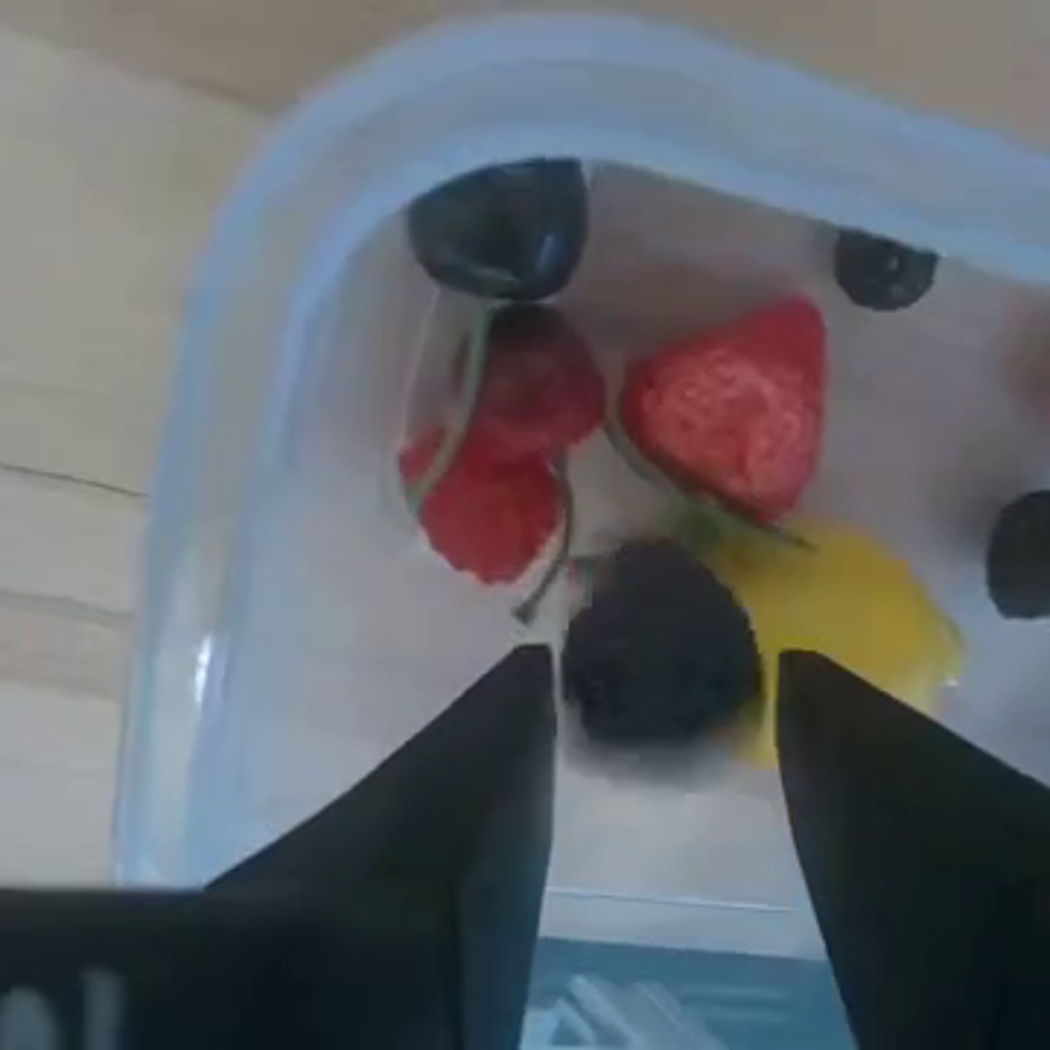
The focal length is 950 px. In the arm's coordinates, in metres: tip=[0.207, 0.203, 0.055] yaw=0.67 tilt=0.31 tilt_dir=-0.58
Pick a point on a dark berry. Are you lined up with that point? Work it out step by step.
Dark berry: pixel (660, 648)
Where the gripper would land: (685, 687)
Error right in the image ≈ -0.004 m
Error up in the image ≈ 0.007 m
Image right, in the arm's axes = (cos(yaw), sin(yaw)) = (cos(0.67), sin(0.67)) = (0.784, 0.621)
Image up, in the arm's axes = (-sin(yaw), cos(yaw)) = (-0.621, 0.784)
Move = error right · image right + error up · image up = -0.004 · (0.784, 0.621) + 0.007 · (-0.621, 0.784) = (-0.007, 0.003) m
Target = tip + move = (0.207, 0.203) + (-0.007, 0.003) = (0.200, 0.206) m
Distance to move = √((-0.007)² + 0.003²) = 0.008 m
Lined up (within 0.02 m)? 0.008 < 0.02, so yes
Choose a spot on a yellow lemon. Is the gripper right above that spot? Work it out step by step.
Yellow lemon: pixel (856, 611)
Where the gripper would land: (685, 687)
Error right in the image ≈ 0.037 m
Error up in the image ≈ -0.026 m, ignoring height (the point only appears above the landing spot because of the viewpoint)
Image right, in the arm's axes = (cos(yaw), sin(yaw)) = (cos(0.67), sin(0.67)) = (0.784, 0.621)
Image up, in the arm's axes = (-sin(yaw), cos(yaw)) = (-0.621, 0.784)
Move = error right · image right + error up · image up = 0.037 · (0.784, 0.621) + (-0.026) · (-0.621, 0.784) = (0.045, 0.003) m
Target = tip + move = (0.207, 0.203) + (0.045, 0.003) = (0.252, 0.206) m
Distance to move = √(0.045² + 0.003²) = 0.045 m
Lined up (within 0.02 m)? 0.045 ≥ 0.02, so no
